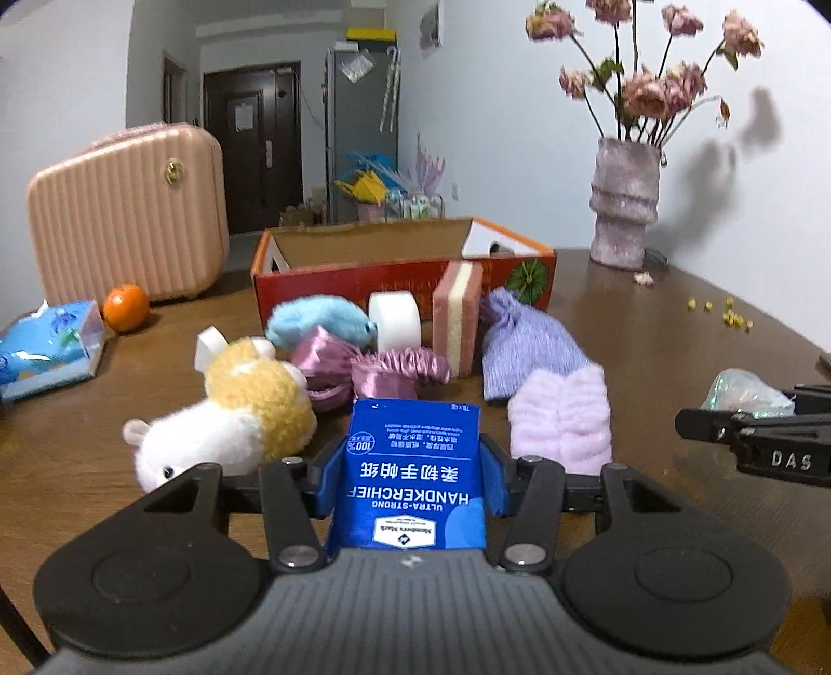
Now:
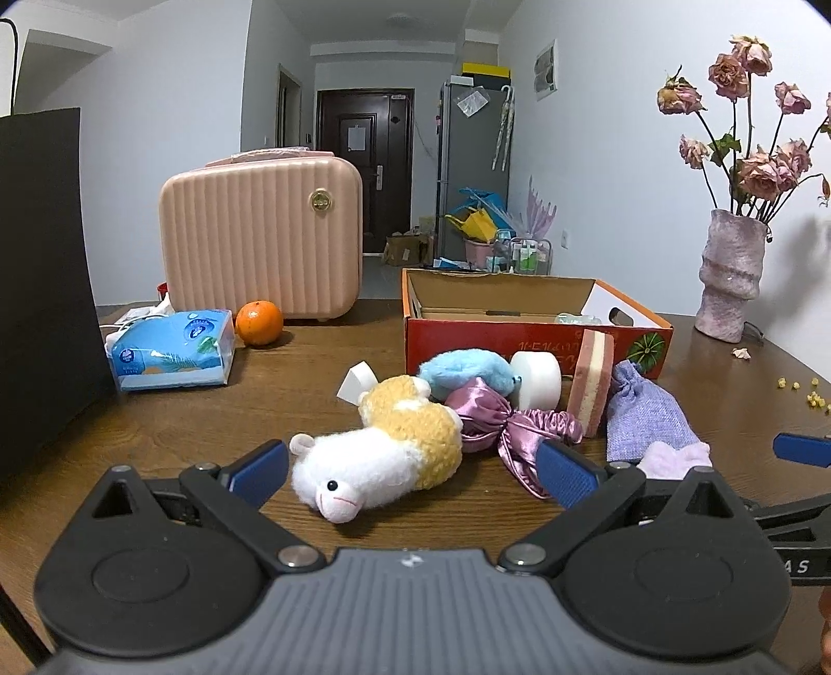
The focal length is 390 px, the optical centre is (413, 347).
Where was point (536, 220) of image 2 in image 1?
[426, 176]
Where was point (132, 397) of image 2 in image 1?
[16, 406]
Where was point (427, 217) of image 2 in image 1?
[319, 188]
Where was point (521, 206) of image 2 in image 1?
[410, 163]
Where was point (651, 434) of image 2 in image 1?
[532, 363]
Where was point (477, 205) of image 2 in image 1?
[366, 168]
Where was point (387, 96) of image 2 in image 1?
[273, 71]
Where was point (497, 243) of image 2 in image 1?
[388, 203]
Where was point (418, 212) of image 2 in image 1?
[310, 184]
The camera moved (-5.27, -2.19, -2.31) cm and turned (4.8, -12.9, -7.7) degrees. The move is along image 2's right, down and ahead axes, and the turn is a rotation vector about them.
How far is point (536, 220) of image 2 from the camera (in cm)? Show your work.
In image 1: (426, 176)
Lens distortion: too large to triangulate
Depth by eye ≈ 225.1 cm
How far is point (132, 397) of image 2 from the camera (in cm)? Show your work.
In image 1: (16, 406)
Lens distortion: too large to triangulate
Depth by eye ≈ 34.4 cm
